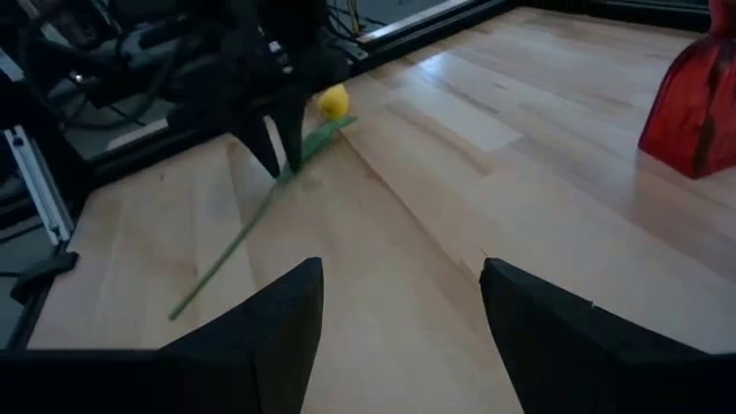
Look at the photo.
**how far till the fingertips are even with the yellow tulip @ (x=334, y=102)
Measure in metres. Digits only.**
0.380

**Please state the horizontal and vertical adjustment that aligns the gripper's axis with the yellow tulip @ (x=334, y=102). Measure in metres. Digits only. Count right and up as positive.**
(-0.058, 0.017)

